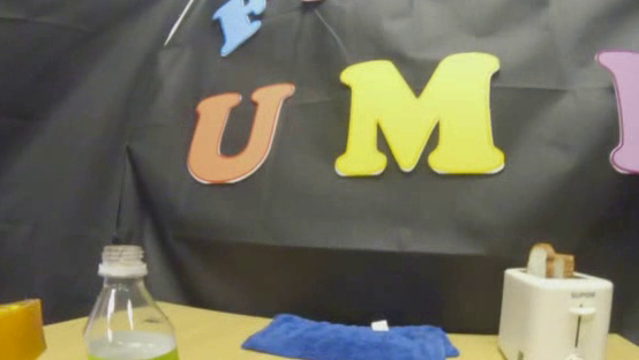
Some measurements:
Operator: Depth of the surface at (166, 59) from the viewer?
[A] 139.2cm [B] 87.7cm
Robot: A
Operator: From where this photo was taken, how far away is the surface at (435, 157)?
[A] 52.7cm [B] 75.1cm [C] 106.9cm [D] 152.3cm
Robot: B
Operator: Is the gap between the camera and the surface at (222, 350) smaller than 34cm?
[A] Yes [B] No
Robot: B
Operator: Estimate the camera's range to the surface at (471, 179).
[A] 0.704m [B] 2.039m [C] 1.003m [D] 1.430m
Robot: A
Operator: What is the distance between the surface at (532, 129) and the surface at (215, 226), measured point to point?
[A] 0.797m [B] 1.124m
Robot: A
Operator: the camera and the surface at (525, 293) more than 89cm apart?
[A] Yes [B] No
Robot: B
